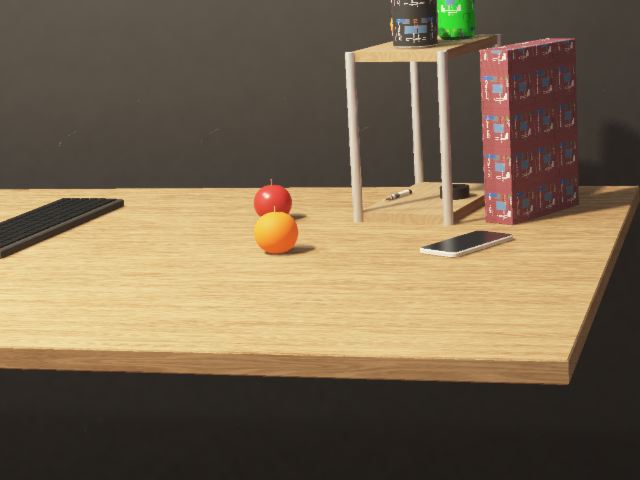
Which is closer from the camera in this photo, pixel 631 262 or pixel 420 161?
pixel 420 161

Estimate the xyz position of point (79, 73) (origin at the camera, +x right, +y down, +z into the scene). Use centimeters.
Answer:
(-50.6, -35.0, 326.6)

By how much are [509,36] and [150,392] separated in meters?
1.10

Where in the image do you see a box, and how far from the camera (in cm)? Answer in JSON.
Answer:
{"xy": [529, 129], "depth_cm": 252.1}

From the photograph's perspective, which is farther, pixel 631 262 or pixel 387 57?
pixel 631 262

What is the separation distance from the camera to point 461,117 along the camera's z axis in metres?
3.07

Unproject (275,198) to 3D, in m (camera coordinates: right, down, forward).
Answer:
(-0.075, -0.070, 2.629)

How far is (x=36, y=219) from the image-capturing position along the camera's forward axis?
2.71 m

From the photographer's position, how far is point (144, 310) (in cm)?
210.1

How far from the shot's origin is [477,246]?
7.680ft

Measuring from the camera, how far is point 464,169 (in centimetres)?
308.8

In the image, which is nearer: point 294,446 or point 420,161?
point 420,161

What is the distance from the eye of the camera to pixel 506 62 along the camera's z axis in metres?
2.46

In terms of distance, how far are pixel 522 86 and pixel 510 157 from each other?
11.6cm

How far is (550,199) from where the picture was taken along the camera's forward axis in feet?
8.48

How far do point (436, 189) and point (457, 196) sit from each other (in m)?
0.11

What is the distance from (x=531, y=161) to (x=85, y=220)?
790 mm

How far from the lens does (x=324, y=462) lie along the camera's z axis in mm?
3308
